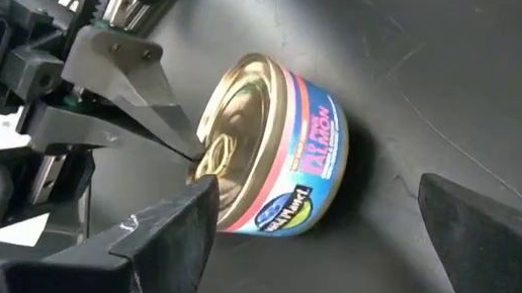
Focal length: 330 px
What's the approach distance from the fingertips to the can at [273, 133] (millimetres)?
29
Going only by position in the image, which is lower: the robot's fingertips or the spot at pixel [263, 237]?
the spot at pixel [263, 237]
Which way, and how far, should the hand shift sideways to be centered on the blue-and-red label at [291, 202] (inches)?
left by 0.5
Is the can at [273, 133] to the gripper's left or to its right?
left
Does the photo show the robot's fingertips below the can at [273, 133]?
yes
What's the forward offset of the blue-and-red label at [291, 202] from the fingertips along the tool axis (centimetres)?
2.7
